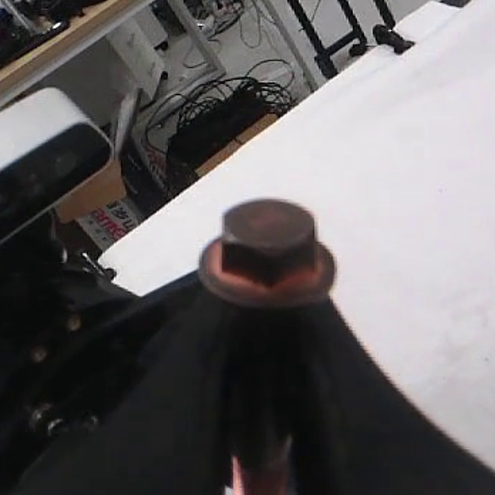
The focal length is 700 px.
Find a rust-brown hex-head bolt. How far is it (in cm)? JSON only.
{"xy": [269, 261], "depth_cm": 9.8}
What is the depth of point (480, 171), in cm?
53.5
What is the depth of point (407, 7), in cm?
262.6
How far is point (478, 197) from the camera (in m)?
0.515
